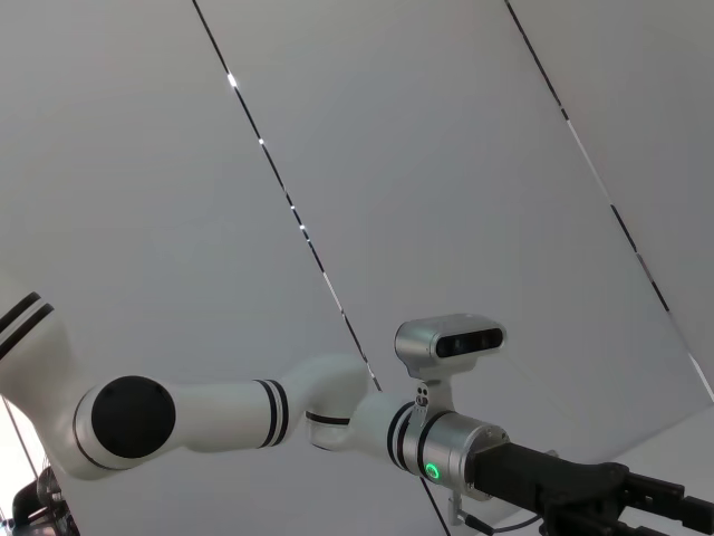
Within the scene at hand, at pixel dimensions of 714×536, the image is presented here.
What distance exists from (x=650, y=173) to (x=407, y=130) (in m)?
0.321

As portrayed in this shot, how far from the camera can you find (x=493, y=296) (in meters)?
0.944

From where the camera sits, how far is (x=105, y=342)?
869 millimetres

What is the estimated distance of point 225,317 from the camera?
89.8 centimetres

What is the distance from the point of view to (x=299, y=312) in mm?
913

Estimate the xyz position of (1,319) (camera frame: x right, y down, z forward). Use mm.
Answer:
(-269, 37, 505)

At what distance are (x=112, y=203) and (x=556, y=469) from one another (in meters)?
0.650

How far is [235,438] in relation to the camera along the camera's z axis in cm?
58.4

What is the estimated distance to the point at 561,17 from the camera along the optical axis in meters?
0.878

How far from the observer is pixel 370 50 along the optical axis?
0.945 meters

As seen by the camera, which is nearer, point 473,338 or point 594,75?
point 473,338

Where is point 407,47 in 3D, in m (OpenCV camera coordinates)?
(0.060, -0.311, 0.949)

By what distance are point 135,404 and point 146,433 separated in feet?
0.079

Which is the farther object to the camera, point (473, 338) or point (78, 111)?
point (78, 111)

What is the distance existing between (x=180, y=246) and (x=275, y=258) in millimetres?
125

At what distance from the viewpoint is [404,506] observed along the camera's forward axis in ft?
2.965

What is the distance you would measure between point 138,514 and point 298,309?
1.064 ft

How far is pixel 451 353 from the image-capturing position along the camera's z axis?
569 mm

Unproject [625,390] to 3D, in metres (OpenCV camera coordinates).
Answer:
(0.362, 0.167, 0.946)

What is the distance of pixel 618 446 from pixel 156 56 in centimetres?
82.0
